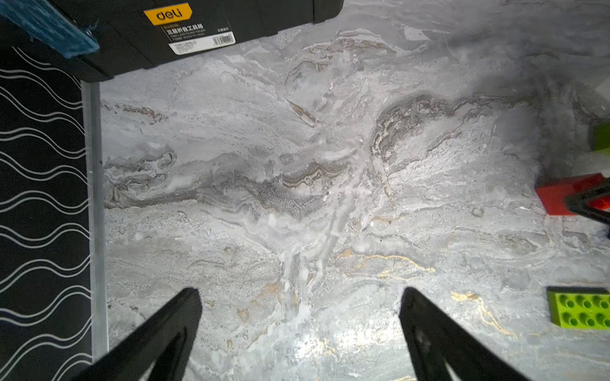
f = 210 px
Compute the norm of the vector from the surface at x=496, y=72 to the surface at x=426, y=100. (Unit: inches) Round it. Number only. 4
Compute the norm of the vector from the surface at x=49, y=112 to the surface at x=457, y=100. (Unit: inches) Round it. Number only. 20
Compute the norm of the vector from the surface at x=379, y=98 to the surface at x=426, y=360. (Unit: inches) Round it. Number only. 11
Range to the surface at x=496, y=72, in inches? Round it. Number only. 11
What's the distance from my viewpoint to the surface at x=77, y=339, in inches? Round it. Number only. 10
quick check: the surface at x=426, y=360 or the surface at x=49, y=112 closer to cam? surface at x=426, y=360
Depth to the surface at x=457, y=100, please. (Unit: inches) Round it. Number only. 11
Tell me the distance from the viewpoint to the surface at x=379, y=98. (Unit: inches) Round it. Number only. 11
